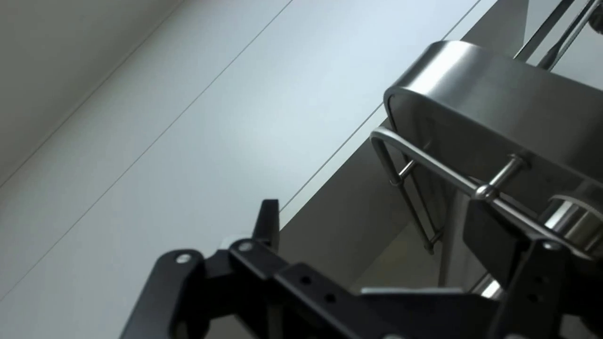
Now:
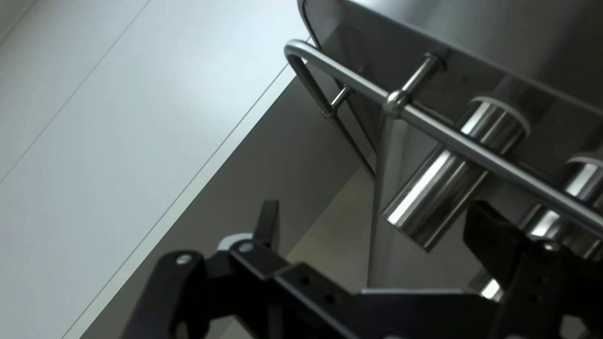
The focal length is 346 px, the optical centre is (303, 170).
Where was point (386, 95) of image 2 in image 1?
[474, 187]
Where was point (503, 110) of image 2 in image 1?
[585, 210]
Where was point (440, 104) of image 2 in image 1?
[516, 192]
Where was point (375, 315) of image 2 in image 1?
on the gripper
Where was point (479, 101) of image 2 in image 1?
[561, 200]
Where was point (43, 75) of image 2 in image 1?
[129, 124]
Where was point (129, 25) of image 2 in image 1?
[208, 86]
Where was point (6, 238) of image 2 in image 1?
[84, 270]
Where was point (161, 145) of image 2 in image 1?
[233, 197]
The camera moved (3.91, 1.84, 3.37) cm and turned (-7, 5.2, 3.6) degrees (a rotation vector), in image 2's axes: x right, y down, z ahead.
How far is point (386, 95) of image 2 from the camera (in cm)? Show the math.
In image 1: (474, 187)
Lens distortion: small
Corrected for the turn = (474, 187) rotated by (7, -5.2, -3.6) degrees = (436, 135)
Shift in x = 436 - 386 = 50 px
Pixels from centre = 436 - 303 = 133 px
Depth = (focal length * move right - pixels from centre * move ahead) / shift = (346 * 3.91 - 133 * 3.37) / 50 = (1352.86 - 448.21) / 50 = 904.65 / 50 = 18.1 cm
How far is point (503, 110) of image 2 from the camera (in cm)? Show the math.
In image 1: (585, 210)
Lens distortion: small
Corrected for the turn = (585, 210) rotated by (7, -5.2, -3.6) degrees = (536, 151)
Shift in y = 151 - 110 = 41 px
Pixels from centre = 151 - 170 = -19 px
Depth = (focal length * move down - pixels from centre * move ahead) / shift = (346 * 1.84 - (-19) * 3.37) / 41 = (636.64 - (-64.03)) / 41 = 700.67 / 41 = 17.1 cm
